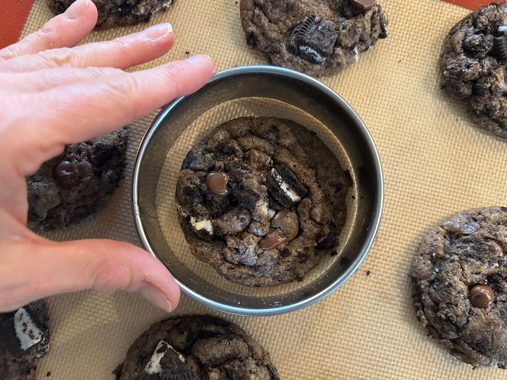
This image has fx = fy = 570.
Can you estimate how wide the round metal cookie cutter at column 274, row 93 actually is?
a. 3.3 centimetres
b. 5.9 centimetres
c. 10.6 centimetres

c

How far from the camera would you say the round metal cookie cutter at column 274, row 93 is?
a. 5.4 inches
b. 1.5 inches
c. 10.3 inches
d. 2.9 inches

c

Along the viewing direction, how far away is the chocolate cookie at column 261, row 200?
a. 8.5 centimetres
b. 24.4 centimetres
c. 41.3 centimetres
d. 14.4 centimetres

b

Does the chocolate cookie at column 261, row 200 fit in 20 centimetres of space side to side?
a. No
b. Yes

b

